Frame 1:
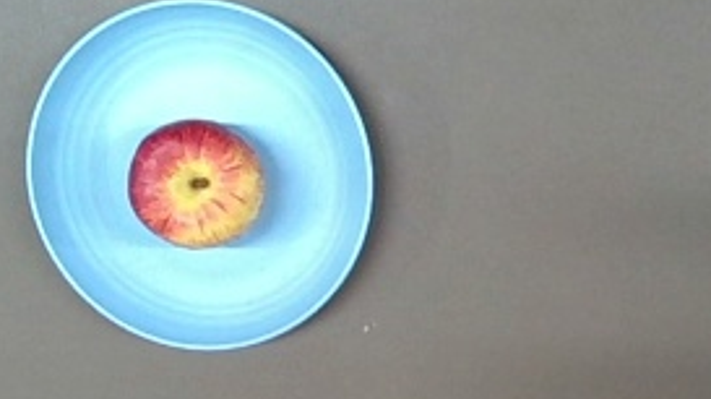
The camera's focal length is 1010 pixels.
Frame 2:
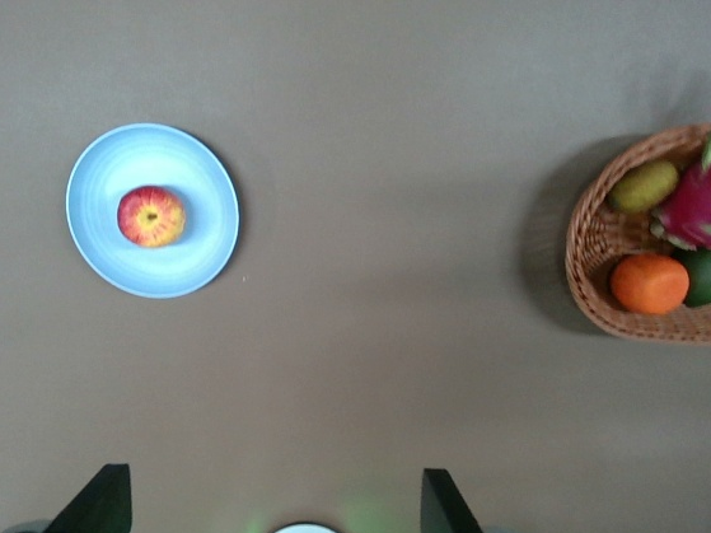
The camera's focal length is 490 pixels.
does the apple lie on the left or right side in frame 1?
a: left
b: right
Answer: a
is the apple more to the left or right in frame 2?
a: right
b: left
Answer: b
